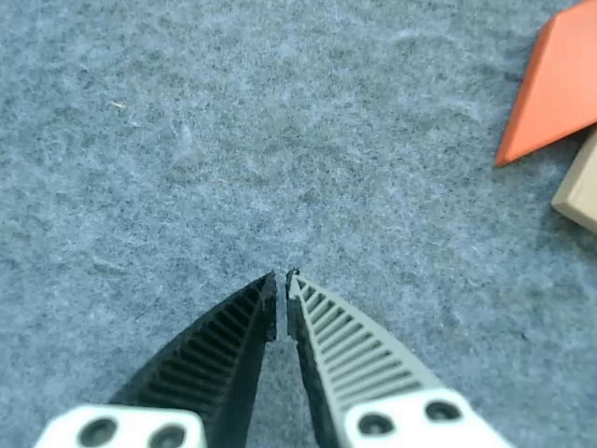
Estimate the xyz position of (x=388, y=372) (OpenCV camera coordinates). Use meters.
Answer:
(0.018, 0.030, 0.084)

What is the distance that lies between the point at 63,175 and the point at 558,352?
167 millimetres

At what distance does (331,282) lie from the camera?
134 millimetres

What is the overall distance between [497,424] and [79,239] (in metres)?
0.14

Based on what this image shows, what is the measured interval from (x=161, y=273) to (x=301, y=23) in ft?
0.31

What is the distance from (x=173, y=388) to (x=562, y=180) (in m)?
0.13

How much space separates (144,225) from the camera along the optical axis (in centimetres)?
13.7

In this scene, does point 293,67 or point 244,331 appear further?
point 293,67

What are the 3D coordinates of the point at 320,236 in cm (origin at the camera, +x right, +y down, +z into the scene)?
(0.7, 0.4, 13.5)

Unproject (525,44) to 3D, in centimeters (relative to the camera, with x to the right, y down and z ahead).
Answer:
(7.4, -5.8, 13.6)

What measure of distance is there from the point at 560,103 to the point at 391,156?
5.1 centimetres

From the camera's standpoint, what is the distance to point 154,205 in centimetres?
13.8

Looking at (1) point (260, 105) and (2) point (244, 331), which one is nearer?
(2) point (244, 331)

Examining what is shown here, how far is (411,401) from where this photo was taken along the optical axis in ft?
0.24

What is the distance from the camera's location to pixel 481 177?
0.13 m

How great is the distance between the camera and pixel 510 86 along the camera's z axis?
0.445 feet

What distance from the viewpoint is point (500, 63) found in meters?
0.14

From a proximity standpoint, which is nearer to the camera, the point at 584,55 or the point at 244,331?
the point at 244,331

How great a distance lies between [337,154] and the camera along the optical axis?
0.14 metres

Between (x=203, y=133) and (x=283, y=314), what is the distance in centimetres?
6.4

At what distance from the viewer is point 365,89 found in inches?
5.41
